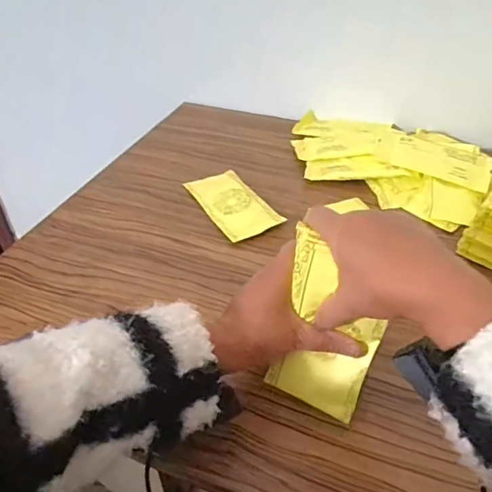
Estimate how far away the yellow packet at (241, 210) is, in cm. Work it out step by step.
Opposite edges: (183, 185), (286, 219)
Real size ≈ 16.4 cm
Size in pixels = √((286 - 183)² + (219 - 185)²) = 108 px
Focal length ≈ 470 px
Depth = focal length · real size / size in pixels = 470 · 16.4 / 108 = 71.4 cm
